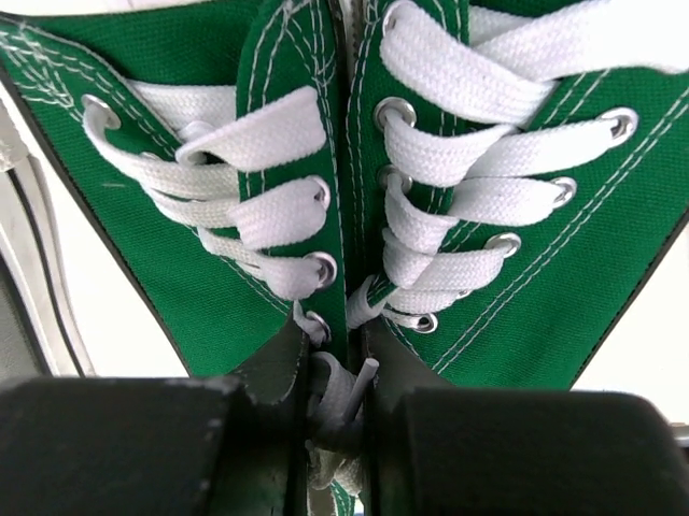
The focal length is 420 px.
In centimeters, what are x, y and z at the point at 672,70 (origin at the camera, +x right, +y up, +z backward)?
(6.3, 3.6, -8.1)

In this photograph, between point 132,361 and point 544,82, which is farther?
point 132,361

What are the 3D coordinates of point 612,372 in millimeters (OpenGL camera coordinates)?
(130, -56, -203)

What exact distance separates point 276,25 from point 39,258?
0.140 meters

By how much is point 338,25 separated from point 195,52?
0.032 m

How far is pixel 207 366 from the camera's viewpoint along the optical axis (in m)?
0.157

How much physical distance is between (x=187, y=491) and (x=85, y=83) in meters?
0.094

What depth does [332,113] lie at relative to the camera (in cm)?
9.3

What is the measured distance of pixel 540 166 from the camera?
9.0 centimetres

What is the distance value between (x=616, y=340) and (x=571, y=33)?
162mm

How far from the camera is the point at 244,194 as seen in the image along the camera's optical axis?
0.088 metres

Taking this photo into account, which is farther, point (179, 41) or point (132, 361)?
point (132, 361)

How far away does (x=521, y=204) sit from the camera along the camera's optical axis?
0.095 meters

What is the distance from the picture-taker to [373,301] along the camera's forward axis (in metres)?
0.113

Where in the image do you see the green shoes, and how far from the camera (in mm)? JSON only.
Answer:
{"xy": [215, 269], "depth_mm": 126}

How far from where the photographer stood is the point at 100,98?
0.306 ft

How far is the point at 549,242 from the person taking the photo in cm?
11.0

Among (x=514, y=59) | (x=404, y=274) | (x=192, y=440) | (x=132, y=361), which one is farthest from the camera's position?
(x=132, y=361)
